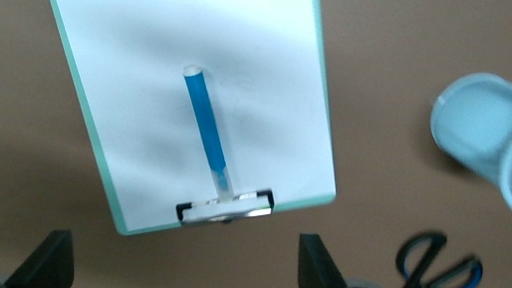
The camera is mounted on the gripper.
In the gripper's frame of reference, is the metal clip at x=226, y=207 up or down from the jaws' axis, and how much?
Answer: down 68 millimetres
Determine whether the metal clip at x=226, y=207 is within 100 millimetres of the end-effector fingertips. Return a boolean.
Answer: false
